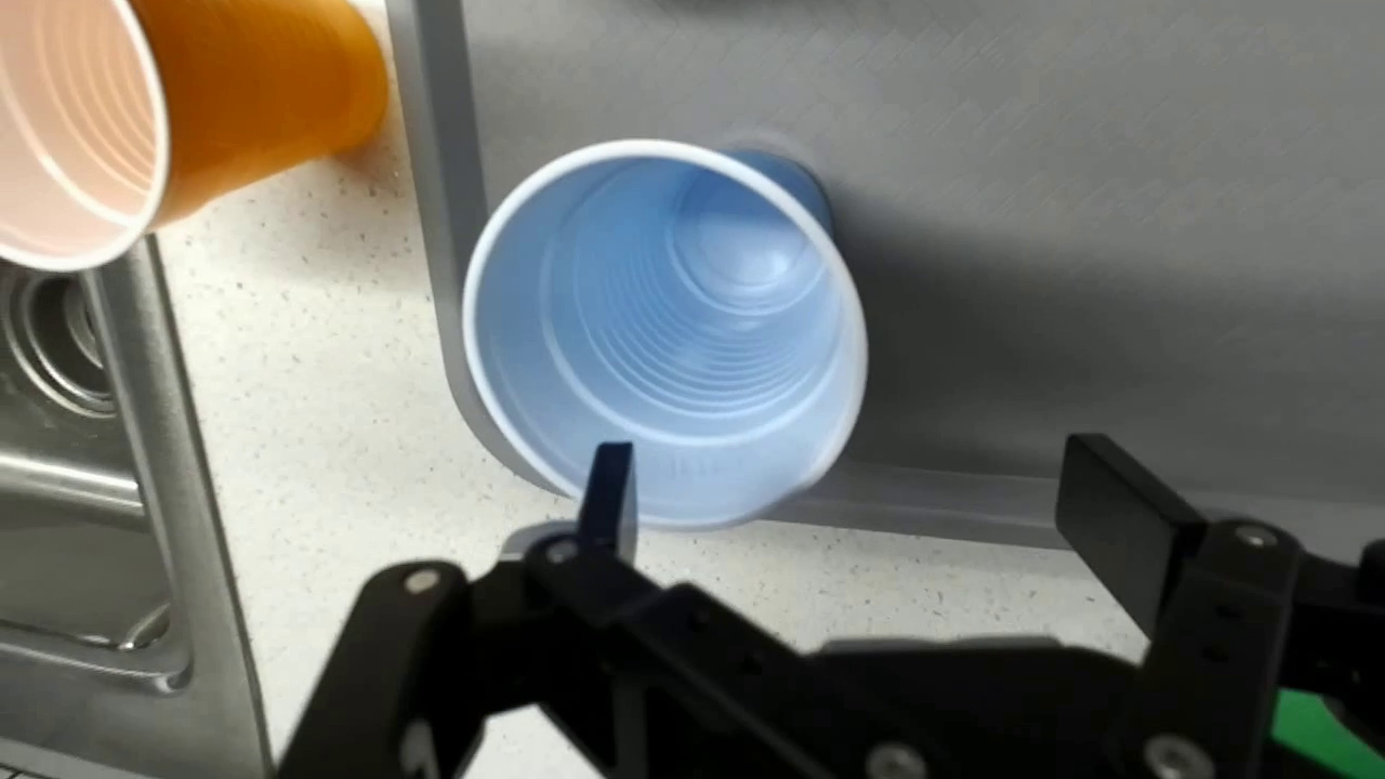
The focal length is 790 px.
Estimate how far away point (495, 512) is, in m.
0.36
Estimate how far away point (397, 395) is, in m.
0.35
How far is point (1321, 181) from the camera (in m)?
0.24
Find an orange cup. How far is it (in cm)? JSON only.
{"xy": [175, 95], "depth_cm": 18.5}
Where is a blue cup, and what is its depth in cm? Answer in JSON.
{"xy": [665, 322], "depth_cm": 25.8}
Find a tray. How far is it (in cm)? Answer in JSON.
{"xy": [1098, 163], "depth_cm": 24.8}
